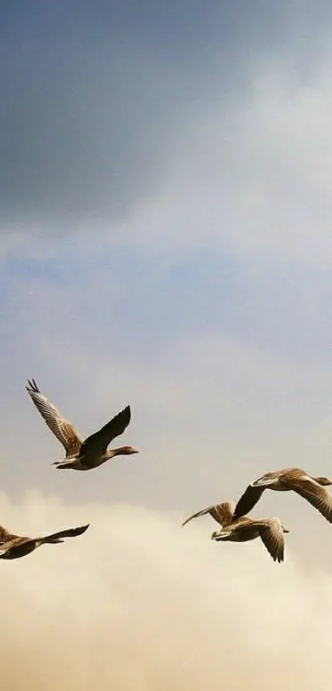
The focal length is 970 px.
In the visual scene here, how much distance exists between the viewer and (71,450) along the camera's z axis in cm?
4728

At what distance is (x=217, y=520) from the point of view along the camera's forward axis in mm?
44000

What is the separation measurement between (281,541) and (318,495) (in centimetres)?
320

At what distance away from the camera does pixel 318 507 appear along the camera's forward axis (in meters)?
41.3

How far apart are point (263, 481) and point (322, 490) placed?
2.64 metres

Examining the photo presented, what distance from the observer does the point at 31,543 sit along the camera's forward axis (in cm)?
4166

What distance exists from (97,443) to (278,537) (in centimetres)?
916

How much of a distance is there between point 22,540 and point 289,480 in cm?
1198

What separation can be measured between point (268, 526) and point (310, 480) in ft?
11.3

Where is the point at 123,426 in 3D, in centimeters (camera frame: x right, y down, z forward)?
(-175, 336, 4025)

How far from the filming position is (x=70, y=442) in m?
48.0

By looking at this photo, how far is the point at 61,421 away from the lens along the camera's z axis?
49.9 metres

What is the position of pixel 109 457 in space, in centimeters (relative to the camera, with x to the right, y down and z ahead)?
(-272, 544, 4688)

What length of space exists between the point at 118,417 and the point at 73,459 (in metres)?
6.52

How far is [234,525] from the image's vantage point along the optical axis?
4262 centimetres

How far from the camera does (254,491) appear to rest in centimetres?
4328

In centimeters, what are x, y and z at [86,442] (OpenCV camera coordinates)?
(-362, 441, 4378)

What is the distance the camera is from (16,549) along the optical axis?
1658 inches
